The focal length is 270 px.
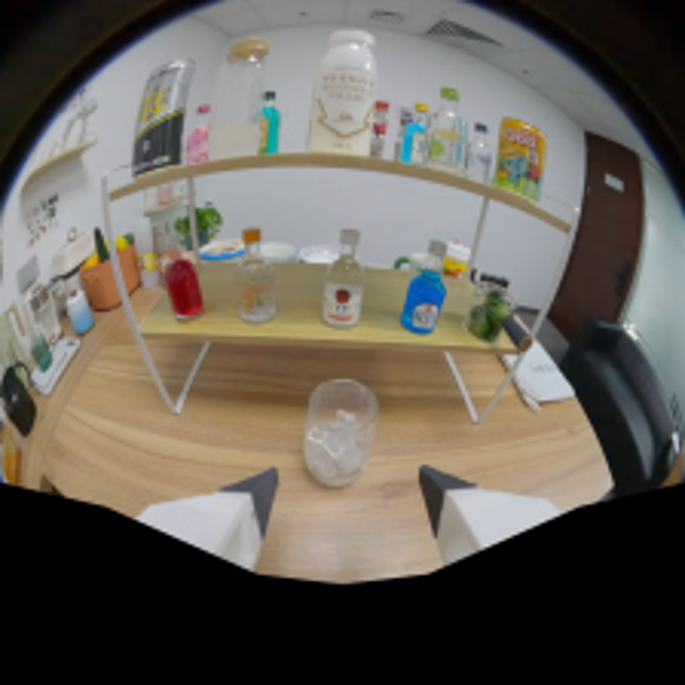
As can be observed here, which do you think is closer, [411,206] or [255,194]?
[255,194]

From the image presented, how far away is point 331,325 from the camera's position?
274 mm

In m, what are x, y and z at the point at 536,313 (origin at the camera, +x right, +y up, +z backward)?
(2.193, 0.350, -2.422)

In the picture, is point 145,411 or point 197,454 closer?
point 197,454

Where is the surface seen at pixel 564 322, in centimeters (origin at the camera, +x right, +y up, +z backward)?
(239.2, 23.6, -212.3)

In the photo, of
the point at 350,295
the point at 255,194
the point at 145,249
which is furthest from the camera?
the point at 255,194

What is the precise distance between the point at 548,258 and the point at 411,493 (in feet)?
9.413

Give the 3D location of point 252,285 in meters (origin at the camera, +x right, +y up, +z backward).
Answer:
(-0.086, 0.056, -0.241)

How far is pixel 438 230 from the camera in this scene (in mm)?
1913

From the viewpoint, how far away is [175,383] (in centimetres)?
38.9

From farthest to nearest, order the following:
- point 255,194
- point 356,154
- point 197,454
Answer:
point 255,194, point 197,454, point 356,154

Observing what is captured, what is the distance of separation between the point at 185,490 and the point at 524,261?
2.836m

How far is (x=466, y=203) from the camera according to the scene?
175.5cm

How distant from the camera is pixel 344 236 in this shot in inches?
8.96

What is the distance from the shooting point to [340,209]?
1.802 meters

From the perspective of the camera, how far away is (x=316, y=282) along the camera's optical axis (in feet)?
1.177

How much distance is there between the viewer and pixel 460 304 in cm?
35.3

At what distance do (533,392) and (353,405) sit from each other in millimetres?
386

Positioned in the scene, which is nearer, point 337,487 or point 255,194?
point 337,487

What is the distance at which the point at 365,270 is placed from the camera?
0.407m

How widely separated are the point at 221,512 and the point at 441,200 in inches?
86.98

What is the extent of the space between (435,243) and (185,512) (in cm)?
27.0

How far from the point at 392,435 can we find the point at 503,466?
0.182 meters
